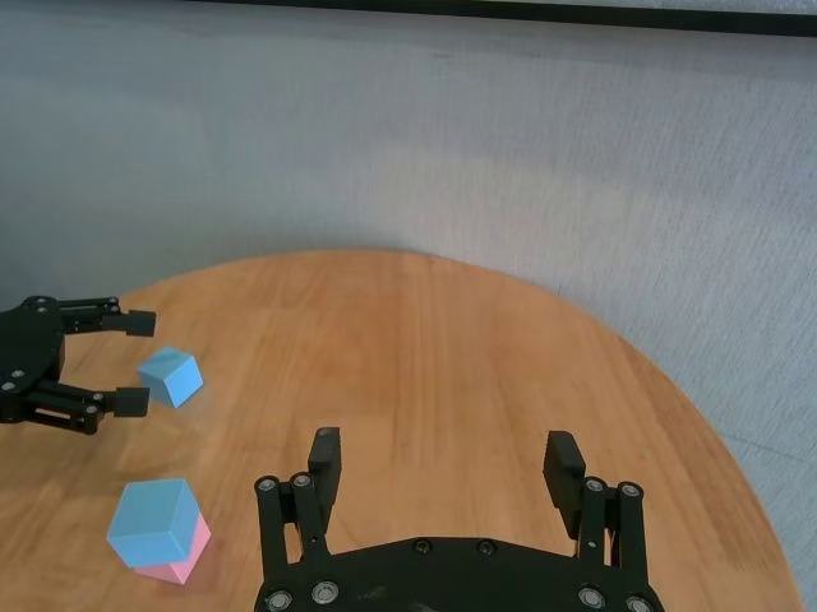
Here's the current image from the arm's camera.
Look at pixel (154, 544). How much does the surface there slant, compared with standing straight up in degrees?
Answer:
2
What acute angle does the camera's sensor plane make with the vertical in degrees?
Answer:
36
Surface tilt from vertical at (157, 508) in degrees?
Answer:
89
